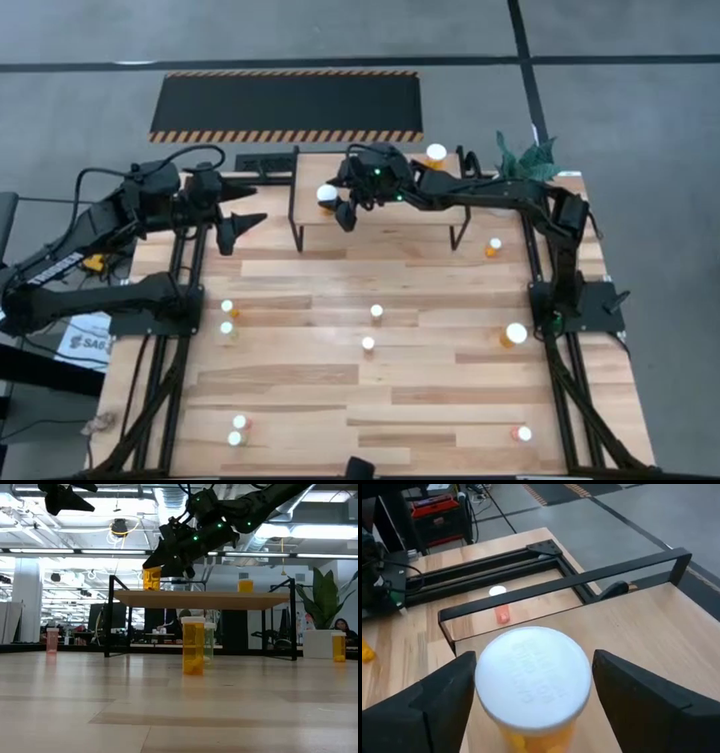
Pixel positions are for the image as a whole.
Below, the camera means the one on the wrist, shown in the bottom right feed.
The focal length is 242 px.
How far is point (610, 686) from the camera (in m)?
0.089
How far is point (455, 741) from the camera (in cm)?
8.0
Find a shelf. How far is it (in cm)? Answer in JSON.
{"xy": [660, 626], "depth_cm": 18.1}
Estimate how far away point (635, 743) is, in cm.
7.5
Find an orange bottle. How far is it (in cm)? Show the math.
Pixel: (534, 685)
Edges: (476, 689), (590, 689)
Size in the image = 590 - 476 = 114 px
Actual size ≈ 4.2 cm
Depth = focal length × actual size / size in the image = 242 × 4.2 / 114 = 8.9 cm
